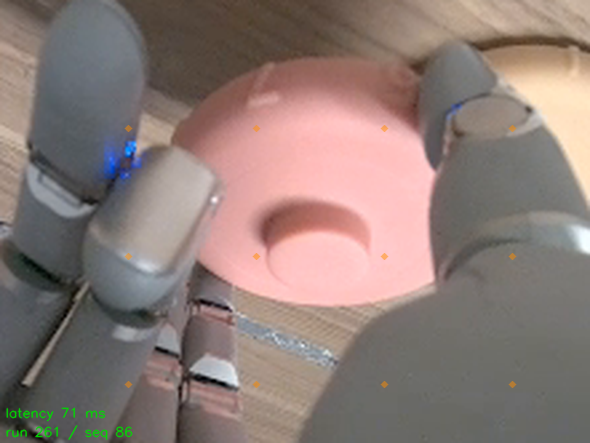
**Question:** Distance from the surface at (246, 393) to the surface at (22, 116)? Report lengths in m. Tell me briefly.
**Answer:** About 0.279 m, straight-line.

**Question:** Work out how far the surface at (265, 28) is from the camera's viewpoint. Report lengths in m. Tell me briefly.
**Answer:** It's about 0.204 m away.

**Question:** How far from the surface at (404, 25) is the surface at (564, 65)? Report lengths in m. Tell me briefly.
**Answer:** Estimated: 0.046 m.

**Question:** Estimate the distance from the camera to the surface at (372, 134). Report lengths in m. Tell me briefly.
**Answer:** About 0.128 m from the camera.

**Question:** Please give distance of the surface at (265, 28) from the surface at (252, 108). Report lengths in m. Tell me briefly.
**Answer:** About 0.082 m.

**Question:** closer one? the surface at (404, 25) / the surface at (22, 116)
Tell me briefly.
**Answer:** The surface at (404, 25) is in front.

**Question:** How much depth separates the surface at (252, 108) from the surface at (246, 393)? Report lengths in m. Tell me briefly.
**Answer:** Depth difference is 0.323 m.

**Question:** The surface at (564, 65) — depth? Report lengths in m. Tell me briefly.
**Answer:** Around 0.196 m.

